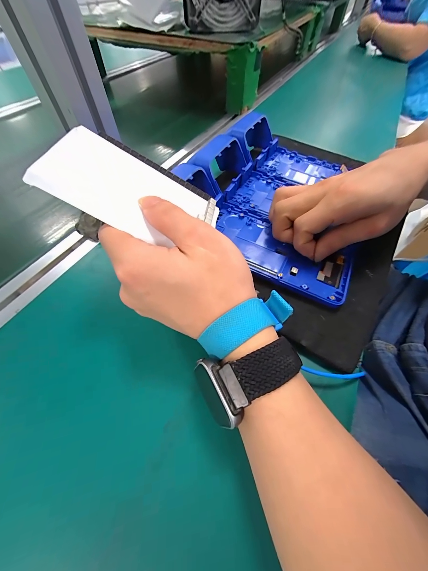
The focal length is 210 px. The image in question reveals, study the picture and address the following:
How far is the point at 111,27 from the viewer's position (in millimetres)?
456

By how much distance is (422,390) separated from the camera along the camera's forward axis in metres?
0.256

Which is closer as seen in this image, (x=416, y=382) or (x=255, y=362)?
(x=255, y=362)

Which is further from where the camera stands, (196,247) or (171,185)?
(171,185)

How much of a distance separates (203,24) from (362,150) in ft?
2.354

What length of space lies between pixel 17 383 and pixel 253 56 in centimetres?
83.8

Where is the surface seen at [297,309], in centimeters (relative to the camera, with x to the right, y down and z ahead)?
(7.9, 2.3, 20.2)

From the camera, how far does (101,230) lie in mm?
140

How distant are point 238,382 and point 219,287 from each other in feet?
0.173

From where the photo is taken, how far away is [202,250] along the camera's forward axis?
0.416ft

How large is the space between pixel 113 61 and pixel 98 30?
0.209 m

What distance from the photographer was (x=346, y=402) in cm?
16.8

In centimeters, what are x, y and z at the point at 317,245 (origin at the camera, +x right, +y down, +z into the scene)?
(10.0, -3.9, 20.6)

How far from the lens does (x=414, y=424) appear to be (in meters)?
0.238

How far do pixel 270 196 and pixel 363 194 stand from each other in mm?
124

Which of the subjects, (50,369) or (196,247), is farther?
(50,369)

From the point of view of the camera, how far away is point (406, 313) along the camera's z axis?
0.330 meters

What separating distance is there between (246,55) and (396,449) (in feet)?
2.092

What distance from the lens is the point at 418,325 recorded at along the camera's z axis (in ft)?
0.963

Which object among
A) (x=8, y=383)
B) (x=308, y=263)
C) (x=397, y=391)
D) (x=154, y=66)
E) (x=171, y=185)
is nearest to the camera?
(x=171, y=185)

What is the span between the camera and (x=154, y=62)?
0.703 m

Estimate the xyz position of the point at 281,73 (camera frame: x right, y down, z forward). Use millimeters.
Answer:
(205, -644, 646)

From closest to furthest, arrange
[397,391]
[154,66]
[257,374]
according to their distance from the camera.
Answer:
[257,374]
[397,391]
[154,66]
